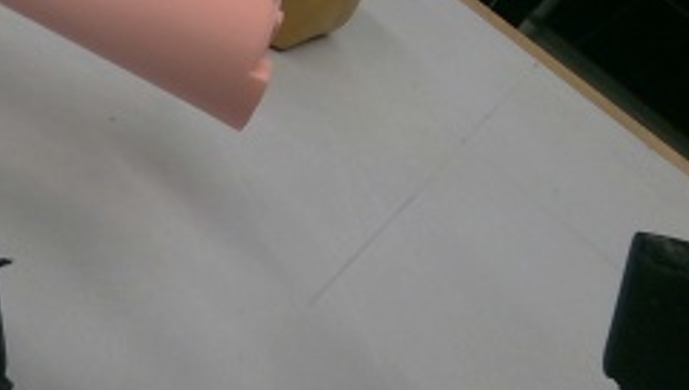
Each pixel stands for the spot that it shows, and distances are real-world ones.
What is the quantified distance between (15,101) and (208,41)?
7.2 cm

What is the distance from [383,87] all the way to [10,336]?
19.1cm

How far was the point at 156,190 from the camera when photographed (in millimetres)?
163

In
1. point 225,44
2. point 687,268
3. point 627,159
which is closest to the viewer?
point 687,268

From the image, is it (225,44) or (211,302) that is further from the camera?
(211,302)

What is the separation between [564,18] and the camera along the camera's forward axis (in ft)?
5.386

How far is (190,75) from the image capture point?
123 millimetres

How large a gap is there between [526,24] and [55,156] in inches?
64.04

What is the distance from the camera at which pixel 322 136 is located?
222 millimetres

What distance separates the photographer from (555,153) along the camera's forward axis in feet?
1.030

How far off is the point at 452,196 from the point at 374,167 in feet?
0.109

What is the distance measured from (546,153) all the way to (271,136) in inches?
6.11

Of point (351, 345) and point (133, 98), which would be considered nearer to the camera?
point (351, 345)

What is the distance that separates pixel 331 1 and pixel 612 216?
159mm

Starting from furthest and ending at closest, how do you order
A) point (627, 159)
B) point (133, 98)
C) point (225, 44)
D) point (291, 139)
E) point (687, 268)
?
point (627, 159)
point (291, 139)
point (133, 98)
point (225, 44)
point (687, 268)

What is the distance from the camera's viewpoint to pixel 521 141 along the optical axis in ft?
0.993

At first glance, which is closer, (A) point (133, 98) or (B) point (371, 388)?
(B) point (371, 388)

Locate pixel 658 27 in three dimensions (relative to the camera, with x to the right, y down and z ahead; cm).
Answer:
(70.6, -38.0, 157.2)

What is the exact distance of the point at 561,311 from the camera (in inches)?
8.83

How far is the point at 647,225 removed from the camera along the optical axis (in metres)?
0.310

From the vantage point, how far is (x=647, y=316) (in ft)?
0.295

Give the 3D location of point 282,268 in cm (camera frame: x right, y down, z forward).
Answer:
(-1.7, 2.0, 16.8)

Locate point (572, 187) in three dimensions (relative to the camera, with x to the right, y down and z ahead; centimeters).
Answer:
(10.0, -0.3, 29.7)
